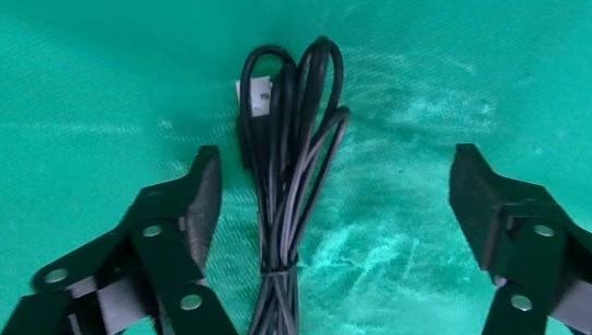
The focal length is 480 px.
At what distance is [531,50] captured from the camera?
0.528ft

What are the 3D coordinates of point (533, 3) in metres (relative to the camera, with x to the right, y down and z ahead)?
(0.080, -0.055, 0.156)

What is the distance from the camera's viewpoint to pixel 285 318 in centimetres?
17.2

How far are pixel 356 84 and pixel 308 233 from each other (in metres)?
0.06

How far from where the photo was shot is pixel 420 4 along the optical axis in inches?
5.95

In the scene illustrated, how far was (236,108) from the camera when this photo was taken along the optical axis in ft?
0.51

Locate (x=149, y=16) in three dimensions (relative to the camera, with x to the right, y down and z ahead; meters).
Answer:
(-0.044, -0.045, 0.142)

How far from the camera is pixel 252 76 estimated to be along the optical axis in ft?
0.50

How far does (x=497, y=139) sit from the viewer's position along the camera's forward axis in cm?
17.0

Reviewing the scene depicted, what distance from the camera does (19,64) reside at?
0.466 ft

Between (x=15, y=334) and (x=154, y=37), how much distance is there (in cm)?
9.1

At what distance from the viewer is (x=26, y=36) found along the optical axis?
14.0 centimetres

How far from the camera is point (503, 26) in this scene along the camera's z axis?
15.7 centimetres

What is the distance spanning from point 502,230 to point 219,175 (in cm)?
8.2

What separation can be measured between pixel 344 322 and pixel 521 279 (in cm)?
10.4

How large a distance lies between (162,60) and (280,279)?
0.08m

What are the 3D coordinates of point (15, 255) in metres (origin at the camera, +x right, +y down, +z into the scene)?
(-0.093, 0.029, 0.162)

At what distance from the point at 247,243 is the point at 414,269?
66mm
